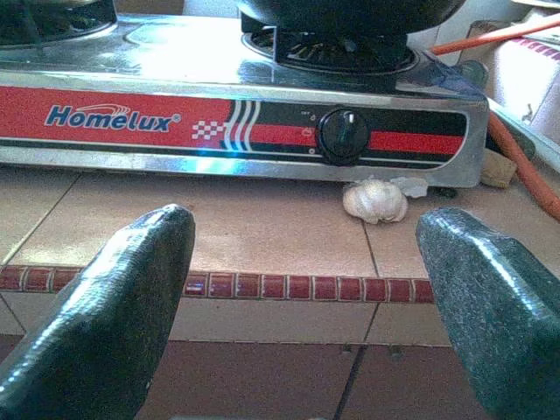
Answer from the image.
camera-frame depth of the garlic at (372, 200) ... 12 inches.
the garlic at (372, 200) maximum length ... 2 inches.
